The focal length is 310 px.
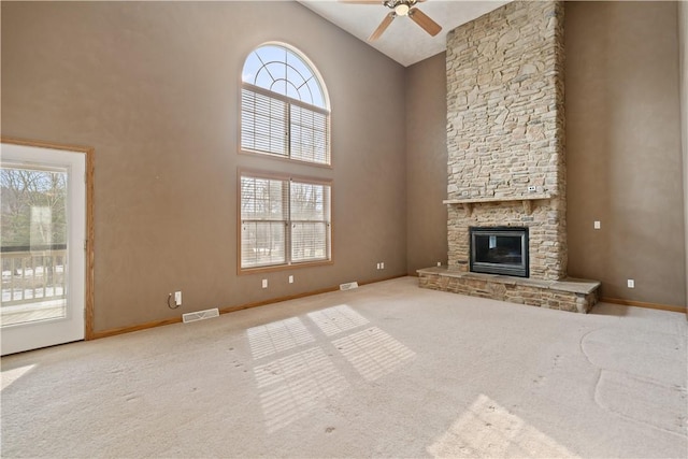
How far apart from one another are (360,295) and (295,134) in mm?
2903

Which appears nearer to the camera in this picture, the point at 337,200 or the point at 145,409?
the point at 145,409

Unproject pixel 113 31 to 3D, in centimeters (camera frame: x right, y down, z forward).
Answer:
(-250, -214, 339)

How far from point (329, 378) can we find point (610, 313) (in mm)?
4049

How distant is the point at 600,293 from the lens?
15.8ft

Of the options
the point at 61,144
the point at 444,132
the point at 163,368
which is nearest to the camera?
the point at 163,368

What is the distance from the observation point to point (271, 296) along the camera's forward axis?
4793 millimetres

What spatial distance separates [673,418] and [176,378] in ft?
11.0

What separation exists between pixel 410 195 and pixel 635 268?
4.06m

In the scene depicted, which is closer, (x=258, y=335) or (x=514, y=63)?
(x=258, y=335)

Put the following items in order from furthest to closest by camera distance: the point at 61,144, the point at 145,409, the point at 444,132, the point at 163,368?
the point at 444,132, the point at 61,144, the point at 163,368, the point at 145,409

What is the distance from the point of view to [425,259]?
22.9 ft

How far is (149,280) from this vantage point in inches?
143

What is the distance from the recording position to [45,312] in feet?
10.1

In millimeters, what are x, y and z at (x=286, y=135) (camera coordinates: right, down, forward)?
(-923, -1502, 5027)

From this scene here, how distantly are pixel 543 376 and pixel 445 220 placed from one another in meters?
4.46

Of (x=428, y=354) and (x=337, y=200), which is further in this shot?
(x=337, y=200)

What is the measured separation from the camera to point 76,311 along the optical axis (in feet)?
10.5

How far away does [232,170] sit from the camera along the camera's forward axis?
4352mm

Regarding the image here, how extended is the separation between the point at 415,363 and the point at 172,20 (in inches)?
185

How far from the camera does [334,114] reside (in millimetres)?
5711

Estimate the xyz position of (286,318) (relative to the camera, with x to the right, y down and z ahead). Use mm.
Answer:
(-738, 1144, 4016)

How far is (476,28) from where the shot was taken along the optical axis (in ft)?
18.5
